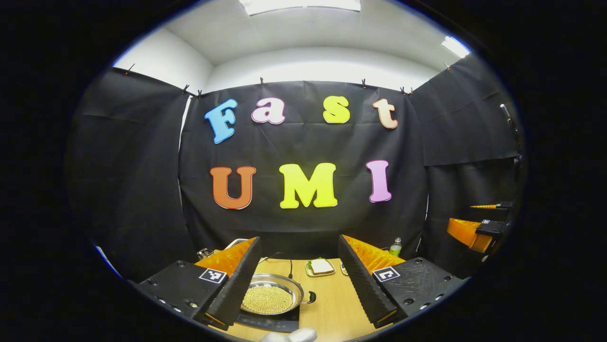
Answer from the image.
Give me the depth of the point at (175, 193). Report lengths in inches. That's 29 in.
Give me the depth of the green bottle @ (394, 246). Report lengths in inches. That's 21 in.
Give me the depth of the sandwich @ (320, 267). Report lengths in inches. That's 24 in.
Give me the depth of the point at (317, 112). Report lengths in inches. That's 36 in.
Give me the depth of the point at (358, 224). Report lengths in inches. That's 33 in.
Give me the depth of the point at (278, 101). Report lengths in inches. That's 36 in.
